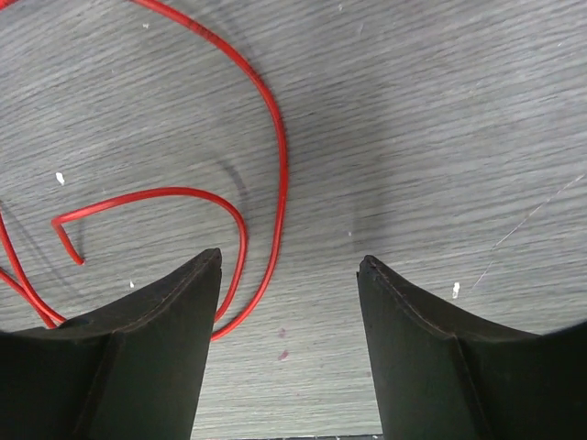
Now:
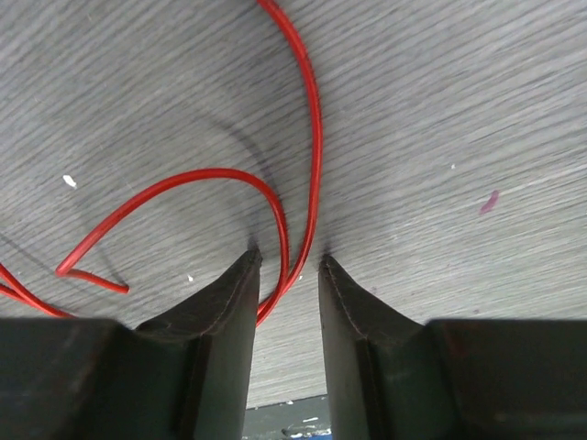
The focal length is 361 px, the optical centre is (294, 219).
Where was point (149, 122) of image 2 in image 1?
[133, 148]
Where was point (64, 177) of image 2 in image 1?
[57, 174]
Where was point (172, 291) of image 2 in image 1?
[114, 293]
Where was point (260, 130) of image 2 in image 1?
[210, 173]
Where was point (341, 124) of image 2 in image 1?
[270, 182]
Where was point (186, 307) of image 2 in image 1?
on the gripper
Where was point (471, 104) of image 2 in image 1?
[363, 188]
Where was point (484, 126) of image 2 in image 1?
[372, 208]
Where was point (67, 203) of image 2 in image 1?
[51, 194]
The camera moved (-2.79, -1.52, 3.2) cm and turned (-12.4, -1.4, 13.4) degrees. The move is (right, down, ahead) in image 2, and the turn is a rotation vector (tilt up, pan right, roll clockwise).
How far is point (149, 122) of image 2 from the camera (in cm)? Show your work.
Match in image 1: (133, 148)
Lens distortion: small
Corrected for the turn = (133, 148) rotated by (12.4, 1.4, -13.4) degrees = (113, 105)
Disparity in x = 113 - 149 = -36 px
Pixels from centre = 113 - 294 = -181 px
Depth = (focal length * move right - pixels from centre * move ahead) / disparity = (361 * (-2.79) - (-181) * 3.2) / (-36) = (-1007.19 - (-579.2)) / (-36) = -427.99 / (-36) = 11.9 cm
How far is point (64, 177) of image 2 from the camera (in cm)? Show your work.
Match in image 1: (57, 174)
Lens distortion: small
Corrected for the turn = (57, 174) rotated by (12.4, 1.4, -13.4) degrees = (48, 151)
Disparity in y = 151 - 177 = -26 px
Pixels from centre = 151 - 219 = -68 px
Depth = (focal length * move down - pixels from centre * move ahead) / disparity = (361 * (-1.52) - (-68) * 3.2) / (-26) = (-548.72 - (-217.6)) / (-26) = -331.12 / (-26) = 12.7 cm
